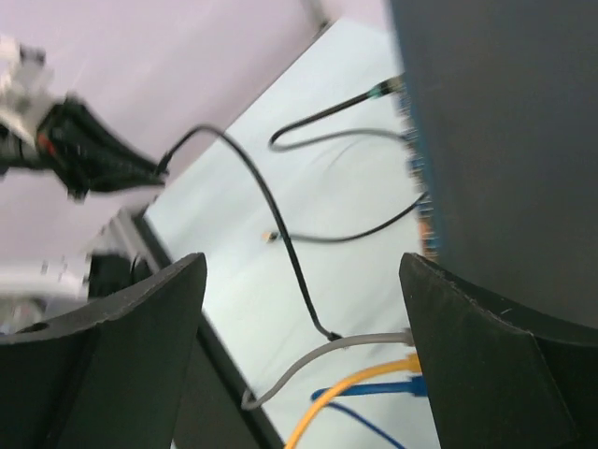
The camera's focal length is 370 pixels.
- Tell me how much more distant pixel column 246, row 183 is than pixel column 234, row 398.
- About 28 centimetres
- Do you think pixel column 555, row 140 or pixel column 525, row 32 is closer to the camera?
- Pixel column 555, row 140
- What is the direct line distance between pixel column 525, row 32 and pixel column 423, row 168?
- About 16 centimetres
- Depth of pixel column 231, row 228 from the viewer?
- About 79 centimetres
